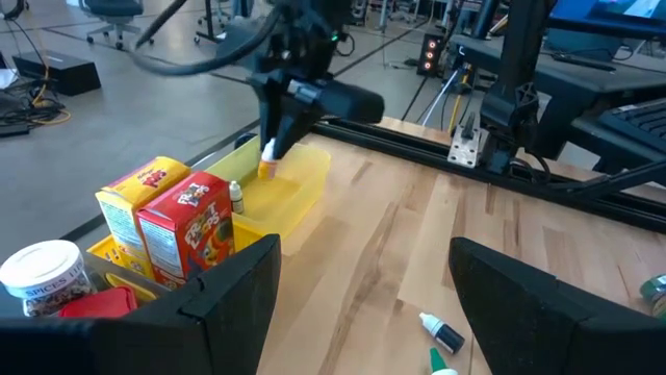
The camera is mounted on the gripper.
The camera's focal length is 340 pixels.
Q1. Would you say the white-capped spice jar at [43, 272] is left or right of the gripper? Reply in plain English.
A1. The white-capped spice jar at [43, 272] lies to the gripper's left.

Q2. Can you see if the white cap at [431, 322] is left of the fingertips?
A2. No.

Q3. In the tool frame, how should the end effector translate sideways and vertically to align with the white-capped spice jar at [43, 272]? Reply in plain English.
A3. The in-plane displacement from the gripper axis to the white-capped spice jar at [43, 272] amounts to 21.0 centimeters left and 7.5 centimeters down.

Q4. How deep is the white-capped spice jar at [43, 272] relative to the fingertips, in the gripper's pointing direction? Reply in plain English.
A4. Only counting the approach direction, the white-capped spice jar at [43, 272] is forward of the fingertip plane by 9.8 centimeters.

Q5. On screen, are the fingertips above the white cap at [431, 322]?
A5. Yes.

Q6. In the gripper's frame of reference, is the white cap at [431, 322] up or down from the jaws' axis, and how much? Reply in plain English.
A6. The TCP, moving up or down in the gripper's own frame to center on the white cap at [431, 322], needs to go 18.8 centimeters down.

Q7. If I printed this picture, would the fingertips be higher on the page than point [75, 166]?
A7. No.

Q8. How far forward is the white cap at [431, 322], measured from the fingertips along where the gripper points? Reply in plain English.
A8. To be level with the white cap at [431, 322], the gripper must still advance 18.0 centimeters.

